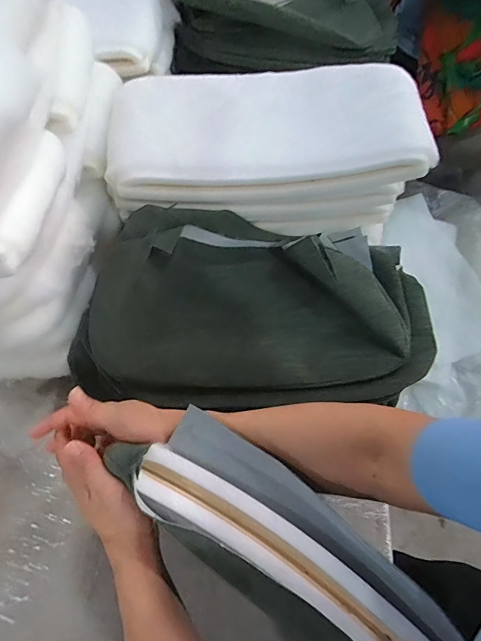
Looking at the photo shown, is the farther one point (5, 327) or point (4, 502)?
point (4, 502)

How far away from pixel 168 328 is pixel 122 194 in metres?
0.21

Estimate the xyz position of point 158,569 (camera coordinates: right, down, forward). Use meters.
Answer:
(-0.081, 0.246, 0.395)

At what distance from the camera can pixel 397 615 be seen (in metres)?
0.35

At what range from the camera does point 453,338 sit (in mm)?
1191

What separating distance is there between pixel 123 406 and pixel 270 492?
0.18 metres

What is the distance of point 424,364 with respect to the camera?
535mm

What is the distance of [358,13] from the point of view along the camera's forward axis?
2.818 feet

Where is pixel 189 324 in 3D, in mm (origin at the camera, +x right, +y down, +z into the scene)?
(-76, 5, 594)

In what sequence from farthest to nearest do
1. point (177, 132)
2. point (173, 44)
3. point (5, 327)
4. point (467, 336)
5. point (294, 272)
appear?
point (467, 336)
point (173, 44)
point (294, 272)
point (177, 132)
point (5, 327)

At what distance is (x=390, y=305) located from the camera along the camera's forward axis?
0.55 metres

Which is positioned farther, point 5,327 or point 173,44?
point 173,44

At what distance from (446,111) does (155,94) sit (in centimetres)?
94.2

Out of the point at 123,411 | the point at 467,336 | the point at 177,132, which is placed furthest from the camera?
the point at 467,336

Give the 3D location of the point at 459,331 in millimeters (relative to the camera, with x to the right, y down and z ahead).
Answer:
(657, 32, 1196)

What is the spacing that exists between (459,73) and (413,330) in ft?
3.24

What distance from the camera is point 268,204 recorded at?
654mm

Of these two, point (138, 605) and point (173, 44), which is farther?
point (173, 44)

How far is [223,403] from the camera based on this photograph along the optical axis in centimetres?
53.2

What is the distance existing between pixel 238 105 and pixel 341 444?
0.50 metres

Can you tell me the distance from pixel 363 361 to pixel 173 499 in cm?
29.6

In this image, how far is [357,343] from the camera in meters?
0.55

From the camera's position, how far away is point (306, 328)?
581mm
